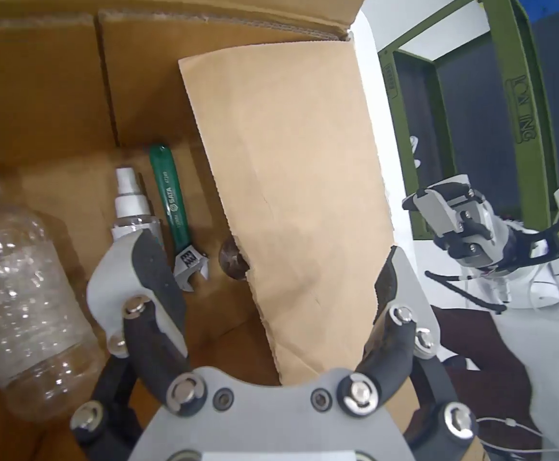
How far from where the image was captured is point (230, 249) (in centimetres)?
25.7

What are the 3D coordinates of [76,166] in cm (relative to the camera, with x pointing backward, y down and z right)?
(-19.5, -5.7, -18.1)

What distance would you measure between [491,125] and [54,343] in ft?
4.213

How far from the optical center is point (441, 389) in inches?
2.62

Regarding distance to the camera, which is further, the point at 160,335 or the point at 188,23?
the point at 188,23

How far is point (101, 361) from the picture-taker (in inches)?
7.59

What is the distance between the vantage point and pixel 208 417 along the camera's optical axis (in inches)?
2.02

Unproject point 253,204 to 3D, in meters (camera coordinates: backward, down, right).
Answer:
(-0.148, -0.017, -0.017)

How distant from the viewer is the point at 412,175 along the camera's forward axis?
79.0cm

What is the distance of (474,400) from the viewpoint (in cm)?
61.2

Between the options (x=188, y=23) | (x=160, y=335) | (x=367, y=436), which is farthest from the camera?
(x=188, y=23)

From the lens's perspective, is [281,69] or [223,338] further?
[223,338]

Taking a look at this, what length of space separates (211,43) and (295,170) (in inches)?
3.49

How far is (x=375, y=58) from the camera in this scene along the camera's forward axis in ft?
1.442

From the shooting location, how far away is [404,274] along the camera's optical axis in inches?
3.90

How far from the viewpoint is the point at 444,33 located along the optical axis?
1461 mm

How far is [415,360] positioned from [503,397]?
85.1 cm

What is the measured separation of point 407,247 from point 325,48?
42.7 centimetres

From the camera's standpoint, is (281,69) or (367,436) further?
(281,69)

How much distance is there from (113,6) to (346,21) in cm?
14.1

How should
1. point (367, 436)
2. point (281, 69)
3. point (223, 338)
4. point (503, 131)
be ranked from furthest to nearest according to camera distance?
1. point (503, 131)
2. point (223, 338)
3. point (281, 69)
4. point (367, 436)

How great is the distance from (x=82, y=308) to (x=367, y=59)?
0.570 metres

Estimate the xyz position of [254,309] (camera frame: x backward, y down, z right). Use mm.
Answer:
(-284, 99, -31)
